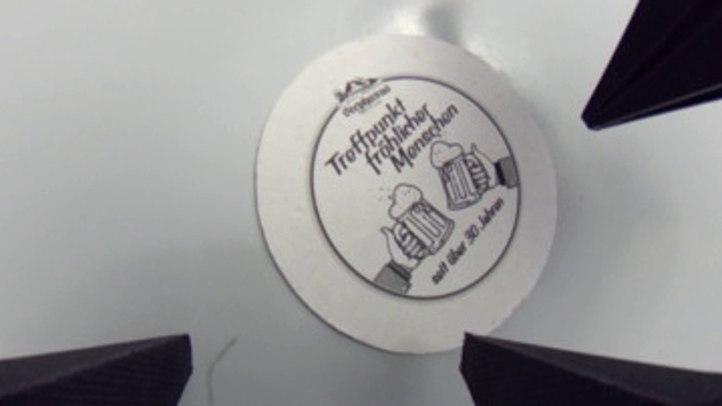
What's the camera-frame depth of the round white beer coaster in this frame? 0.136 metres
